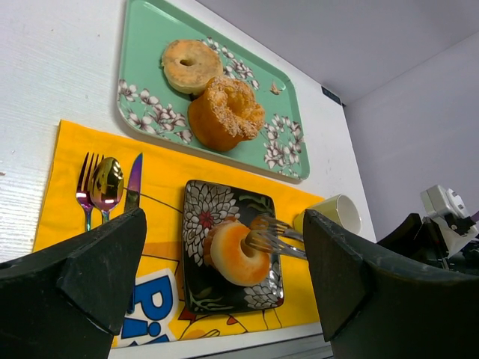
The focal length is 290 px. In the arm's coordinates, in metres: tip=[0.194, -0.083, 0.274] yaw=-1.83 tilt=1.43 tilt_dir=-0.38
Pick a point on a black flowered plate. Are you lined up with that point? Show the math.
Black flowered plate: pixel (210, 202)
Going straight down, the gripper lands at: (77, 281)
Offset right in the image ≈ 0.163 m
Offset up in the image ≈ 0.138 m
Image right, in the arm's axes = (cos(yaw), sin(yaw)) = (cos(-1.83), sin(-1.83)) = (-0.256, -0.967)
Image up, in the arm's axes = (-sin(yaw), cos(yaw)) = (0.967, -0.256)
Move = offset right * image right + offset up * image up = 0.163 * (-0.256, -0.967) + 0.138 * (0.967, -0.256) = (0.092, -0.193) m
Target = tip + move = (0.194, -0.083) + (0.092, -0.193) = (0.286, -0.276) m
Length of the move = sqrt(0.092^2 + (-0.193)^2) = 0.214 m
Lined up (within 0.02 m)? 0.214 >= 0.02, so no
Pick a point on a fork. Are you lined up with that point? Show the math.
Fork: pixel (84, 200)
Going straight down, the gripper lands at: (77, 281)
Offset right in the image ≈ -0.016 m (as if seen from straight overhead; perspective puts the point's pixel right of the landing spot)
Offset up in the image ≈ 0.093 m
Image right, in the arm's axes = (cos(yaw), sin(yaw)) = (cos(-1.83), sin(-1.83)) = (-0.256, -0.967)
Image up, in the arm's axes = (-sin(yaw), cos(yaw)) = (0.967, -0.256)
Move = offset right * image right + offset up * image up = -0.016 * (-0.256, -0.967) + 0.093 * (0.967, -0.256) = (0.094, -0.008) m
Target = tip + move = (0.194, -0.083) + (0.094, -0.008) = (0.288, -0.091) m
Length of the move = sqrt(0.094^2 + (-0.008)^2) = 0.094 m
Lined up (within 0.02 m)? 0.094 >= 0.02, so no
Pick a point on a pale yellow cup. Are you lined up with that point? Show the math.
Pale yellow cup: pixel (338, 207)
Going straight down, the gripper lands at: (77, 281)
Offset right in the image ≈ 0.388 m
Offset up in the image ≈ 0.163 m
Image right, in the arm's axes = (cos(yaw), sin(yaw)) = (cos(-1.83), sin(-1.83)) = (-0.256, -0.967)
Image up, in the arm's axes = (-sin(yaw), cos(yaw)) = (0.967, -0.256)
Move = offset right * image right + offset up * image up = 0.388 * (-0.256, -0.967) + 0.163 * (0.967, -0.256) = (0.058, -0.417) m
Target = tip + move = (0.194, -0.083) + (0.058, -0.417) = (0.252, -0.500) m
Length of the move = sqrt(0.058^2 + (-0.417)^2) = 0.421 m
Lined up (within 0.02 m)? 0.421 >= 0.02, so no
